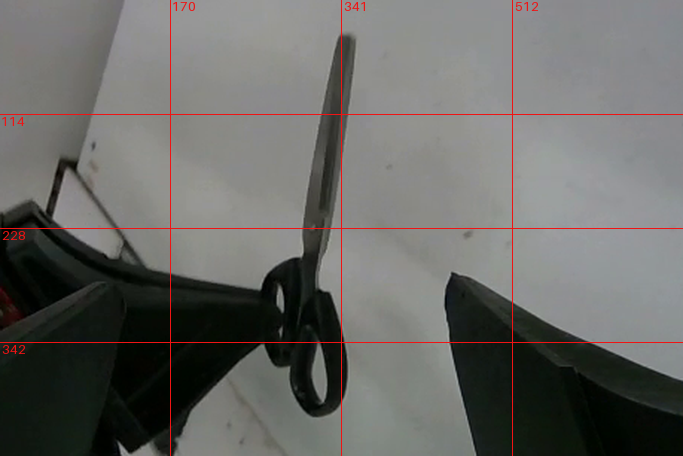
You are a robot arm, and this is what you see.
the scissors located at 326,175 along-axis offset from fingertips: 8 centimetres
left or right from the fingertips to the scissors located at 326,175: right
